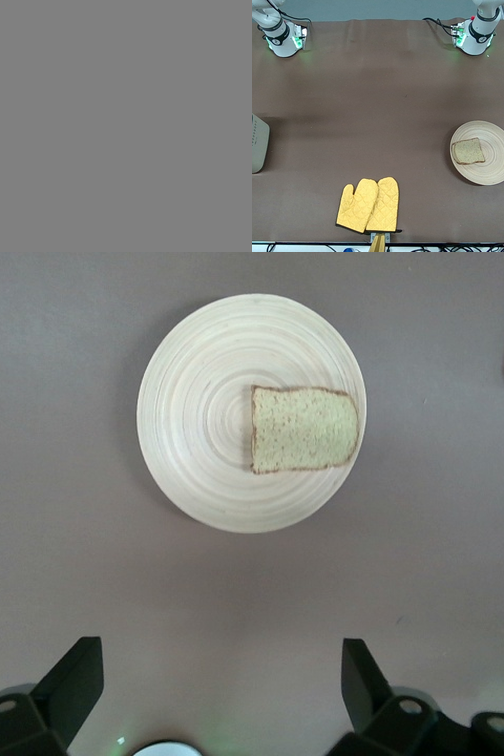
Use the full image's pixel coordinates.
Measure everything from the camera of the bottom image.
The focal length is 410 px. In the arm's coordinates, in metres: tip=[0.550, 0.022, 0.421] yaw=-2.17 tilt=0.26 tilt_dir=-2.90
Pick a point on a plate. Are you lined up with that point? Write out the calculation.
Plate: pixel (198, 420)
Spot straight below the gripper: (180, 480)
Gap right in the picture ≈ 0.028 m
Gap up in the picture ≈ 0.076 m
Picture right, in the arm's axes = (cos(yaw), sin(yaw)) = (cos(-2.17), sin(-2.17)) = (-0.564, -0.826)
Picture up, in the arm's axes = (-sin(yaw), cos(yaw)) = (0.826, -0.564)
Move = gap right × picture right + gap up × picture up = 0.028 × (-0.564, -0.826) + 0.076 × (0.826, -0.564) = (0.047, -0.066) m
New position = tip + move = (0.550, 0.022) + (0.047, -0.066) = (0.597, -0.044) m
Length of the move = √(0.047² + (-0.066)²) = 0.081 m
Lined up (within 0.02 m)? 0.081 ≥ 0.02, so no
